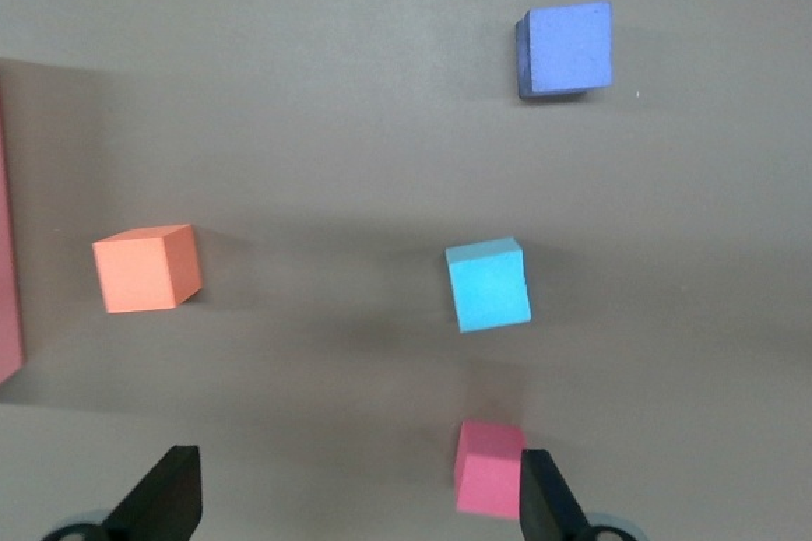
width of the block located at [562, 39] in scene (mm) = 68
